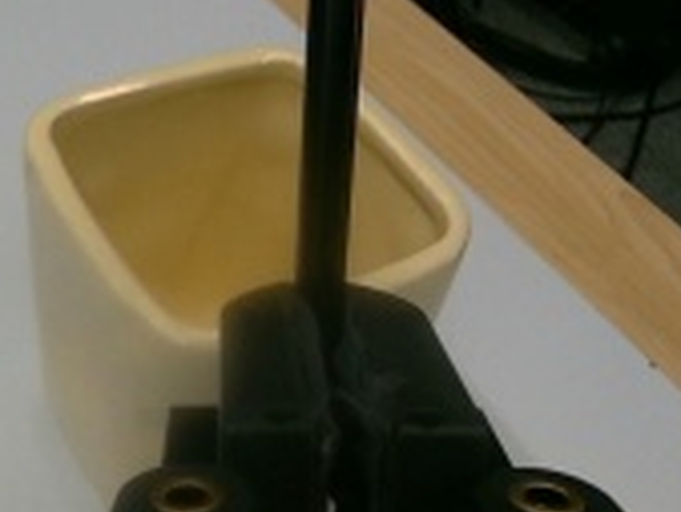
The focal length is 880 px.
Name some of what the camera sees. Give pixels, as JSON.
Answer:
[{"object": "stick", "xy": [332, 82]}]

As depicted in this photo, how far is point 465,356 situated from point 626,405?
5.8 centimetres

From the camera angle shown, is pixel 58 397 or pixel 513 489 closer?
pixel 513 489

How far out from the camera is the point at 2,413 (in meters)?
0.263

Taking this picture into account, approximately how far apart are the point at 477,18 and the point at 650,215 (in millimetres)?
1297

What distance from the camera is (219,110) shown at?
0.232 metres

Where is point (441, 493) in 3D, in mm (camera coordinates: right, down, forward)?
(9, 21, 76)

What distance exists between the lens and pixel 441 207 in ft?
0.670

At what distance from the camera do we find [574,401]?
1.037 feet

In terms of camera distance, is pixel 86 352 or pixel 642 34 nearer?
pixel 86 352

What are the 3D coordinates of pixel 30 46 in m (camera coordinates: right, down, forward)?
(-0.140, -0.095, 0.389)

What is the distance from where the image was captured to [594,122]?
158.0 centimetres

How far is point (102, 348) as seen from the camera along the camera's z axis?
7.17 inches

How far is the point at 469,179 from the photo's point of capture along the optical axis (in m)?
0.420

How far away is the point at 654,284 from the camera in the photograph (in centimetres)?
39.7

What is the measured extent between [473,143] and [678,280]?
0.367 ft

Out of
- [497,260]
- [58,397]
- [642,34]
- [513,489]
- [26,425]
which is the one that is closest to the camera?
[513,489]

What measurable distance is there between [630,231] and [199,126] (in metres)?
0.252
